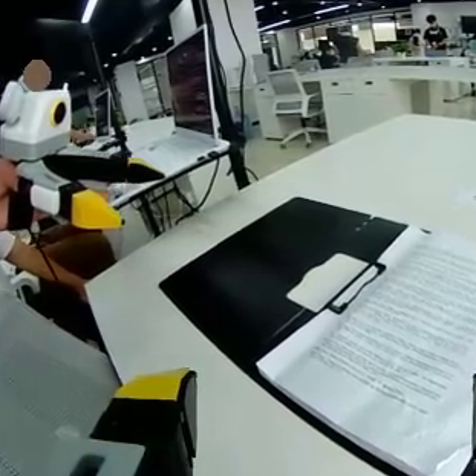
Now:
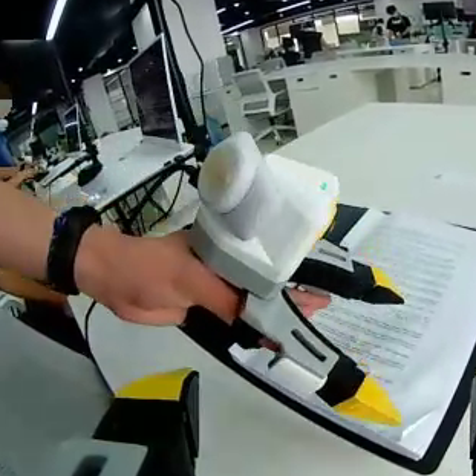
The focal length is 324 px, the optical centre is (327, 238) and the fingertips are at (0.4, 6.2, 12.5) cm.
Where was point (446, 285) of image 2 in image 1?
out of view
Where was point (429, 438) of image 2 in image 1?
[459, 472]
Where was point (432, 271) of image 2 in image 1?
[472, 298]
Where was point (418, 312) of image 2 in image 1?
[457, 341]
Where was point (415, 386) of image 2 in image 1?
[451, 419]
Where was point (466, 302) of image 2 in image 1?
out of view
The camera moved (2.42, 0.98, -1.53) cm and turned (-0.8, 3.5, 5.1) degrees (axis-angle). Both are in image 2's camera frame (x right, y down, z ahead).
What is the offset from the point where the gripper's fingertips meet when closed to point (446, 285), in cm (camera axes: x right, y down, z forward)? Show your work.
Match in image 1: out of view, so can't triangulate
Estimated depth ≈ 33.7 cm
Right of the camera ≈ 13.0 cm
Down from the camera ≈ 5.1 cm
From the fingertips = (right, down, depth) − fingertips = (13.0, 5.1, 33.7) − (0.4, 6.2, 12.5) = (12.6, -1.1, 21.2) cm
Between the fingers? no
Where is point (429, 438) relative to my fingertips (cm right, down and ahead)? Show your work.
Match in image 1: (459, 472)
Lens distortion: too large to triangulate
Estimated depth ≈ 20.6 cm
Right of the camera ≈ 7.8 cm
Down from the camera ≈ 15.3 cm
From the fingertips = (right, down, depth) − fingertips = (7.8, 15.3, 20.6) − (0.4, 6.2, 12.5) = (7.4, 9.1, 8.1) cm
Between the fingers? no
